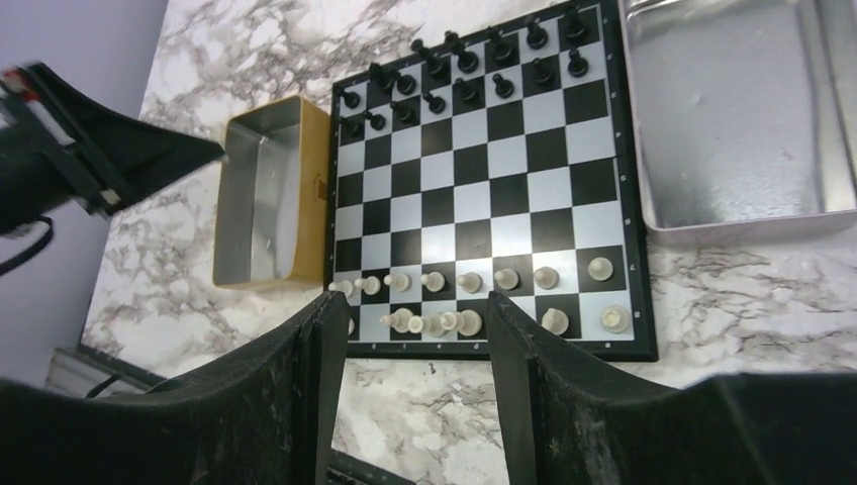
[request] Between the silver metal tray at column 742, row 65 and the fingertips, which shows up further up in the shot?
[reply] The silver metal tray at column 742, row 65 is further up in the shot.
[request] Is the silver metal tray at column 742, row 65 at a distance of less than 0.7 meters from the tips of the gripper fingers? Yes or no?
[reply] yes
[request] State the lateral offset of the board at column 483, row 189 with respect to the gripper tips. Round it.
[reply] It comes to 0.05 meters to the right.
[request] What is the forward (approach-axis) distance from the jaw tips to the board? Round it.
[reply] About 0.18 meters.
